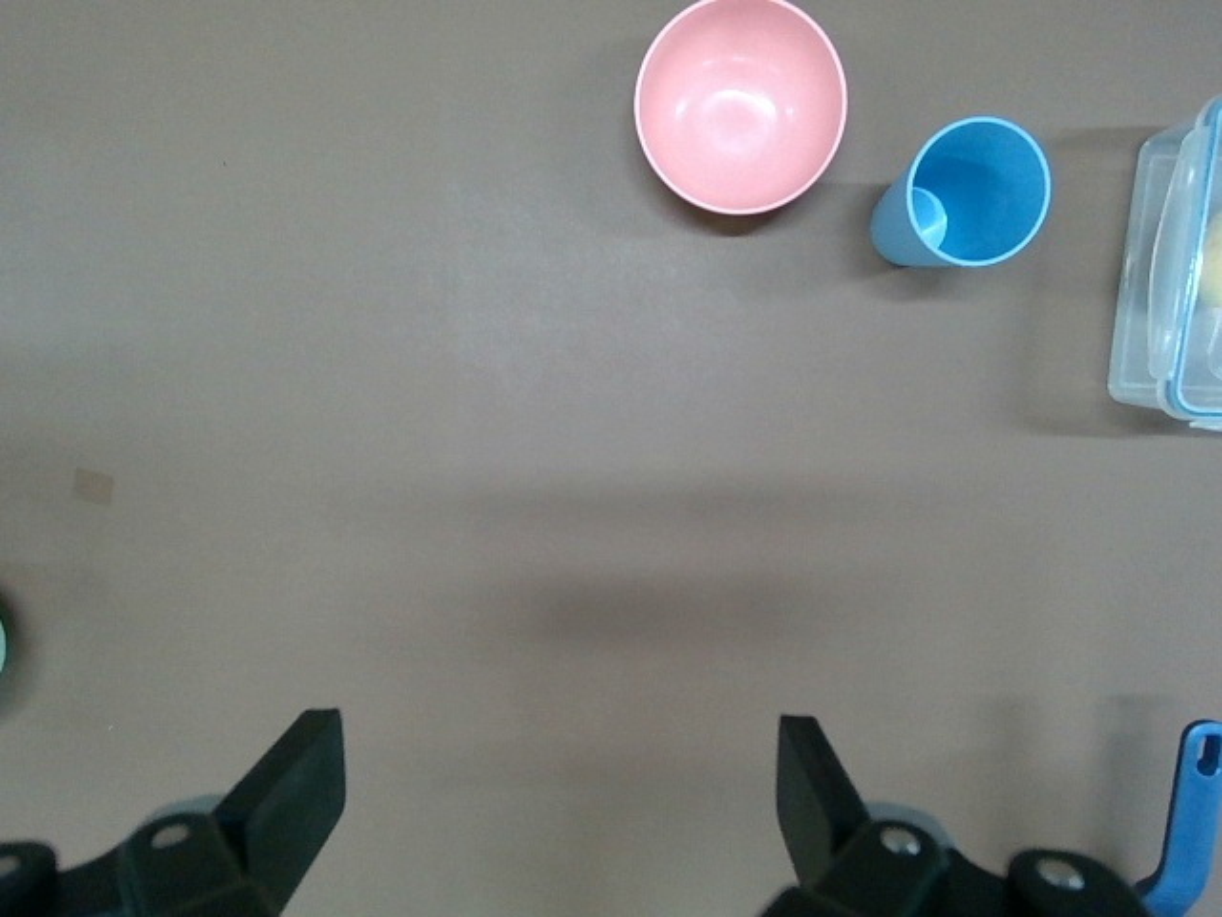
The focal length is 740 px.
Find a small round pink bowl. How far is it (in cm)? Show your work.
Position in the image: (739, 85)
Edges: (634, 107), (846, 107)
Span in pixels = 846 − 634 = 212 px
Real span ≈ 13.5 cm
Distance = focal length × real span / span in pixels = 740 × 13.5 / 212 = 47.1 cm
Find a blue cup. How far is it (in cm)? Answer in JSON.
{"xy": [969, 199], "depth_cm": 48.7}
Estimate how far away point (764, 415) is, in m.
0.542
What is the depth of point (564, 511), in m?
0.552
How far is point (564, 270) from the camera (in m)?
0.530
